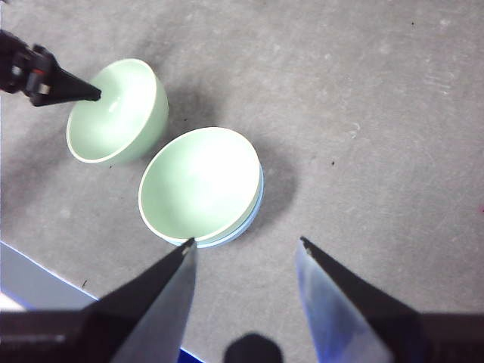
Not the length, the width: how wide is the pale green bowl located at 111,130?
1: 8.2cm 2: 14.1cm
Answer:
2
